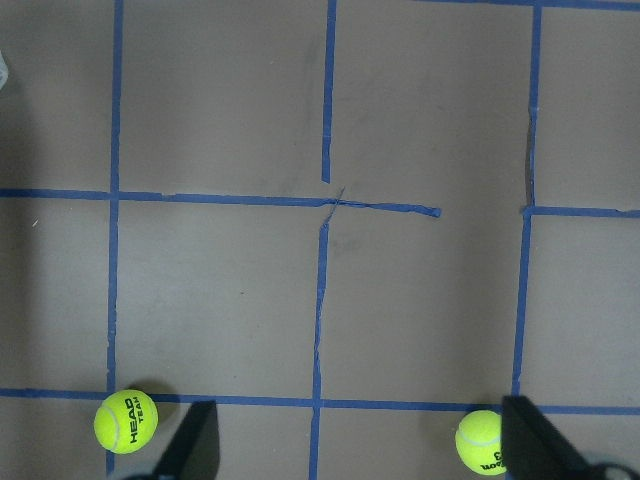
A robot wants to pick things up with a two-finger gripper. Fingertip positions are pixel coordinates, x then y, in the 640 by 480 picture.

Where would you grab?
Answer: [[98, 394], [158, 443]]

